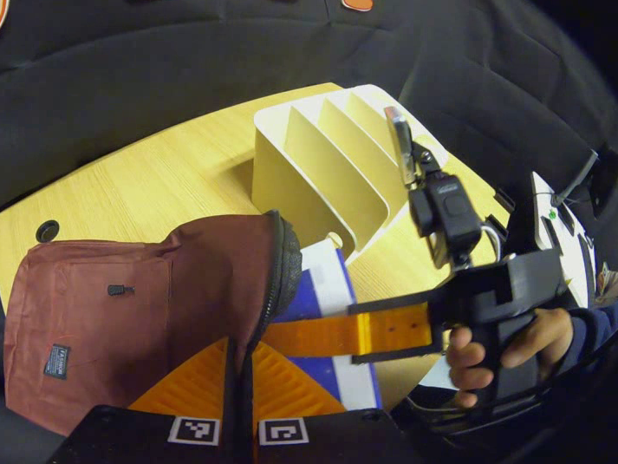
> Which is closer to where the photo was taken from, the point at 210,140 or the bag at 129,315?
bag at 129,315
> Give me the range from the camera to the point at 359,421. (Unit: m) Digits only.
0.07
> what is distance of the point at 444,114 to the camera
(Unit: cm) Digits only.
89
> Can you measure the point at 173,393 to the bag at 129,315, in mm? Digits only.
238
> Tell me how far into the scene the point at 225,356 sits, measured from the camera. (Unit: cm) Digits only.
11
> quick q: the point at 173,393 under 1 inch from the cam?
nope
